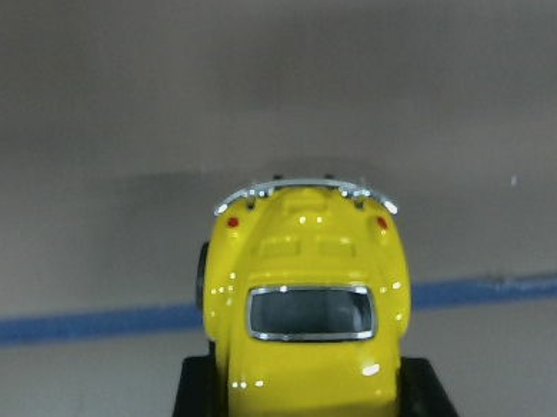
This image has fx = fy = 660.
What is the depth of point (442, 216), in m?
0.206
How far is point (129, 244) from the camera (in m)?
0.203
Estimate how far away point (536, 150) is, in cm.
19.9
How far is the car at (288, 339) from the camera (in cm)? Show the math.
Real size ≈ 4.1 cm
Edges: (209, 339), (400, 339)
Apparent size = 400 − 209 = 191 px
Depth = focal length × real size / apparent size = 660 × 4.1 / 191 = 14.2 cm
